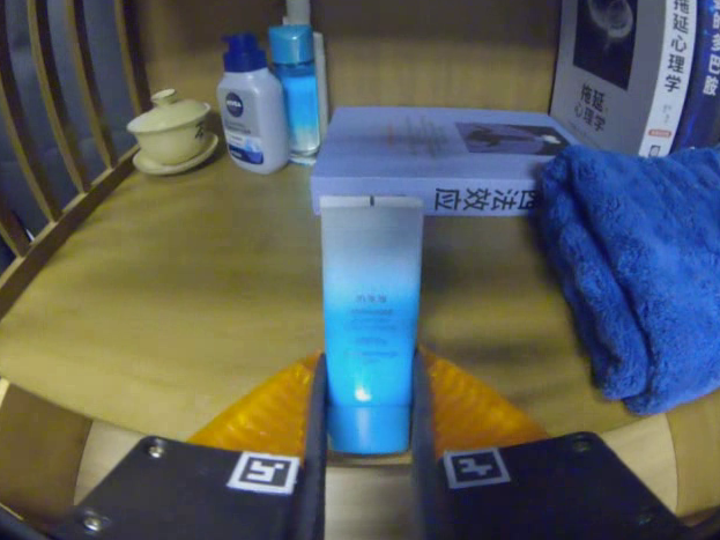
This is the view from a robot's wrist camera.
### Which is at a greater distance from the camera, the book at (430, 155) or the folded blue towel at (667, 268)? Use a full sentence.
Ranking the book at (430, 155) and the folded blue towel at (667, 268) by depth, the farther comes out as the book.

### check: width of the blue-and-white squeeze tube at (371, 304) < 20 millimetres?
No

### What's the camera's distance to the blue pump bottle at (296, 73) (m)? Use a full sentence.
The camera is separated from the blue pump bottle at (296, 73) by 0.292 metres.

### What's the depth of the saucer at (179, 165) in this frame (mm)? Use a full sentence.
From the viewpoint of this photo, the saucer at (179, 165) is 323 millimetres away.

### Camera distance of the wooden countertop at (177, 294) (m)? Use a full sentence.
In camera coordinates, the wooden countertop at (177, 294) has a depth of 0.205 metres.

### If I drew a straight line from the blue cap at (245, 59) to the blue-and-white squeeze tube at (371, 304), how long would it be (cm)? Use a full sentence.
Between the blue cap at (245, 59) and the blue-and-white squeeze tube at (371, 304), the distance is 24.9 centimetres.

